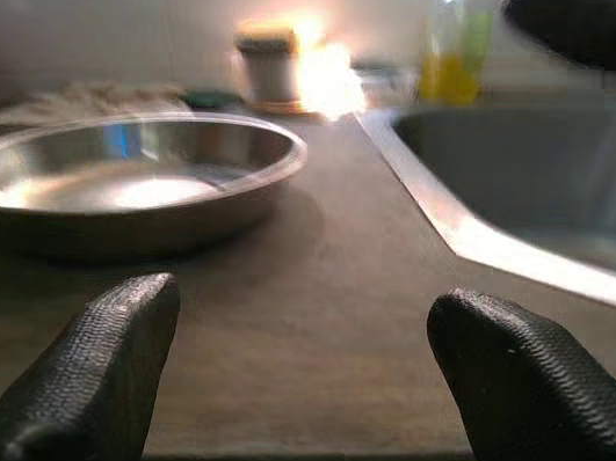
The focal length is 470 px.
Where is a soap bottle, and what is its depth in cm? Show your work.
Pixel: (459, 23)
Opposite edges: (425, 35), (489, 44)
Size in pixels = sqrt((489 - 425)^2 + (44 - 35)^2) = 65 px
Physical size ≈ 7.6 cm
Depth = focal length * physical size / size in pixels = 470 * 7.6 / 65 = 55.0 cm
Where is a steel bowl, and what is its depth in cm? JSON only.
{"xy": [160, 185], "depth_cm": 28.2}
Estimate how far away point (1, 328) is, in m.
0.166
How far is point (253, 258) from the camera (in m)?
0.206
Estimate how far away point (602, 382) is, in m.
0.063
